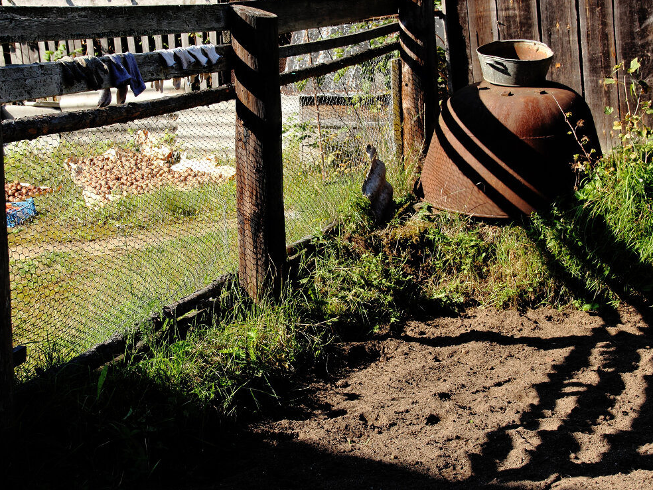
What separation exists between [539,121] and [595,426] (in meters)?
2.47

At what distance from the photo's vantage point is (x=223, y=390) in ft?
11.0

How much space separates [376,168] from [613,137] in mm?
2418

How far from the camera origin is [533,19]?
605 cm

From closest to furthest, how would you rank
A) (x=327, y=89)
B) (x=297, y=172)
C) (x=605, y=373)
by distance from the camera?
1. (x=605, y=373)
2. (x=297, y=172)
3. (x=327, y=89)

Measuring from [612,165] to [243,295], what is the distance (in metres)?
3.06

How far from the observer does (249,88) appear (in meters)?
3.71

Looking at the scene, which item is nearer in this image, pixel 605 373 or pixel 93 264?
pixel 605 373

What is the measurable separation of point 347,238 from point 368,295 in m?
0.60

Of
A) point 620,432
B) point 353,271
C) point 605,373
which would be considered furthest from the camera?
point 353,271

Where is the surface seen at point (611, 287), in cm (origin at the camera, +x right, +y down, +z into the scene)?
(199, 30, 458)

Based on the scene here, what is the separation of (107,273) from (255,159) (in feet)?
3.56

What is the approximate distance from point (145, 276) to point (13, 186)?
113 inches

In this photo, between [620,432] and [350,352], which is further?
[350,352]

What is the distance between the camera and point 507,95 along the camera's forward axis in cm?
498

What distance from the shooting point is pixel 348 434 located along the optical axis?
10.5ft

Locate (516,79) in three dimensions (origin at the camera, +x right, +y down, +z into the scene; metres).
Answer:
(1.47, -1.28, 5.06)

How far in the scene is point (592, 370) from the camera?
3.75 meters

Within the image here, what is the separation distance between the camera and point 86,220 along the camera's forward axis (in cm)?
400

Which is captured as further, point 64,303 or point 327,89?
point 327,89

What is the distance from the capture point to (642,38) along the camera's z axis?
556cm

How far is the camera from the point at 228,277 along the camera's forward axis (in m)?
3.99

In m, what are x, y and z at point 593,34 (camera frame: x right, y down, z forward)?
(2.35, -1.85, 5.77)
